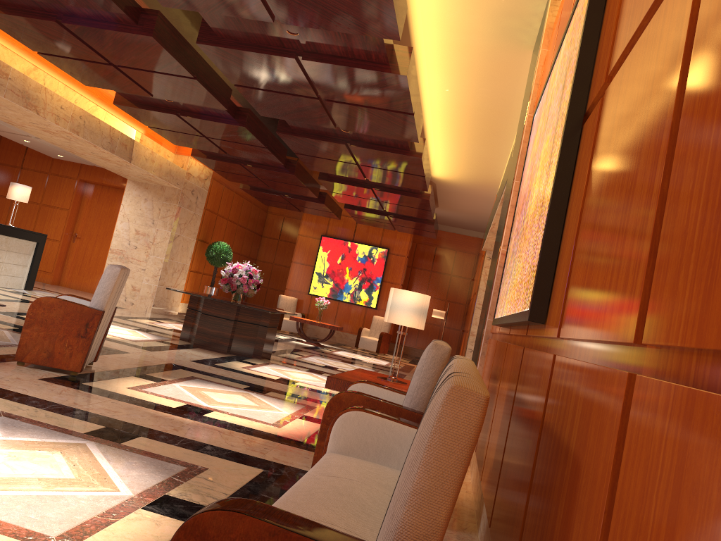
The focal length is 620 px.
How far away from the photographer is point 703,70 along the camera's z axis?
0.99 meters

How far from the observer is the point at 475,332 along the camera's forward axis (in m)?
12.3

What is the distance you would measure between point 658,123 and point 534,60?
504cm

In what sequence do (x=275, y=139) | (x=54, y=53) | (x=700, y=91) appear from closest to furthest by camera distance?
(x=700, y=91) < (x=54, y=53) < (x=275, y=139)

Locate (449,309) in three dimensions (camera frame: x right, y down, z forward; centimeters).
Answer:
(274, 197, 1921)

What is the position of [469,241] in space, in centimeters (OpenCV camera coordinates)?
(339, -11, 1943)

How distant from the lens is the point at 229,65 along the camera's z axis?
263 inches

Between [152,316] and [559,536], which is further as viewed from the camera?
[152,316]

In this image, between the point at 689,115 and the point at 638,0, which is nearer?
the point at 689,115

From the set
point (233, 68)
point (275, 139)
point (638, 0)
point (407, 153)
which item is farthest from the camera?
point (275, 139)

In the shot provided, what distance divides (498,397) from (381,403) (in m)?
0.62

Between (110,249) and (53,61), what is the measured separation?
6332mm

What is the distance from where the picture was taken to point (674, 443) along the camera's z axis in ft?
2.61

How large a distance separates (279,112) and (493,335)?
4.44m

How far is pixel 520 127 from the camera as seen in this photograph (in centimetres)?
599

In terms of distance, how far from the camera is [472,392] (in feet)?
4.40

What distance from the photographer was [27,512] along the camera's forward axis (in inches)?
95.5

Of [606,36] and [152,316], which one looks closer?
[606,36]

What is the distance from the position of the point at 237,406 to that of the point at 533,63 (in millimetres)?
4242

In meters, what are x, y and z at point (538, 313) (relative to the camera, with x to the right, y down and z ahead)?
(0.61, 0.23, 2.13)

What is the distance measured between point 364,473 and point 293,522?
1.29 metres

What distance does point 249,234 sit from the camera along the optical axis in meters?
19.2

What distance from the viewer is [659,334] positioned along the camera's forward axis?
3.08 feet
